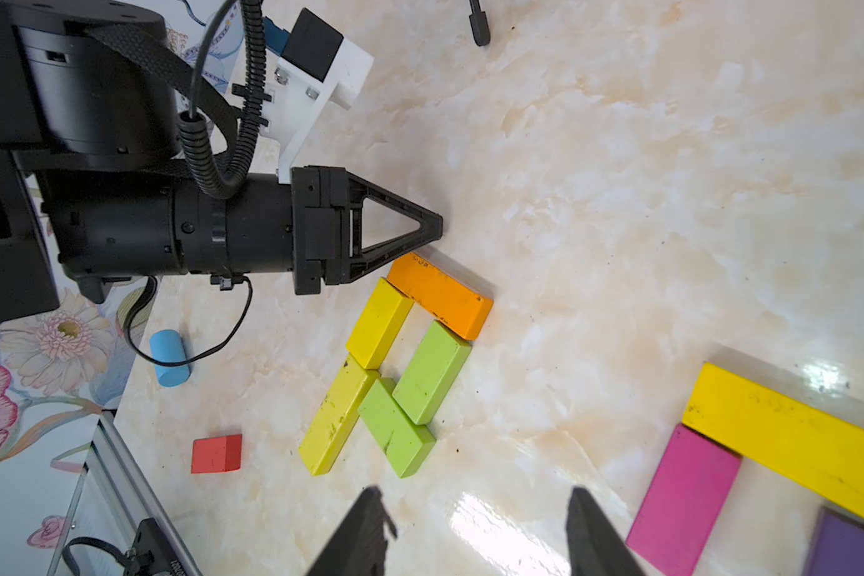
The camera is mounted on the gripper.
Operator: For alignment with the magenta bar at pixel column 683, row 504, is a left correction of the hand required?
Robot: No.
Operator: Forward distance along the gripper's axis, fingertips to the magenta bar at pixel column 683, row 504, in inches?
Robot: 2.7 in.
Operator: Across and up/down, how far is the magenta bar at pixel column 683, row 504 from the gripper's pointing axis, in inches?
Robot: Right by 3.6 in; down by 3.3 in.
